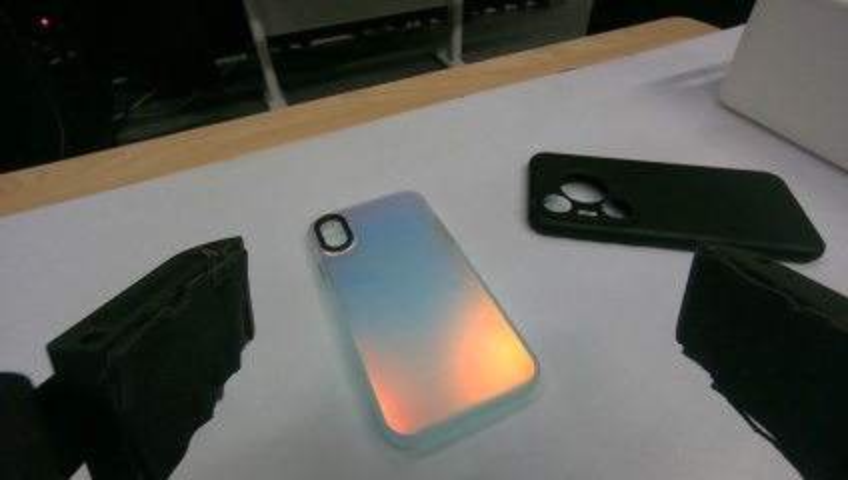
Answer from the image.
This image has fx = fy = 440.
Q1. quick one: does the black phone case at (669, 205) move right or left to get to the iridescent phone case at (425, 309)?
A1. Left

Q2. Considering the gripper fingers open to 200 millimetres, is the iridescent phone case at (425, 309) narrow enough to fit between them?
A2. Yes

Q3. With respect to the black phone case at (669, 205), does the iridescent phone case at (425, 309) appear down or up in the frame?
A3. Down

